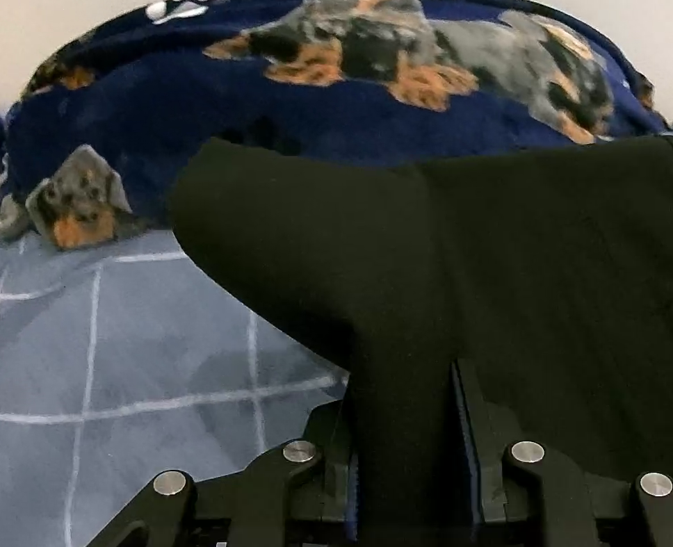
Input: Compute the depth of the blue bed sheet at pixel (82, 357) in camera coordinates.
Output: 26.1 centimetres
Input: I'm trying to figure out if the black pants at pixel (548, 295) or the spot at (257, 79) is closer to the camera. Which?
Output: the black pants at pixel (548, 295)
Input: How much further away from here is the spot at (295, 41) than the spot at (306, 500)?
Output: 26.0 centimetres
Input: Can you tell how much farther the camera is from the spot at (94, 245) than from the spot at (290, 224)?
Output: 18.2 centimetres
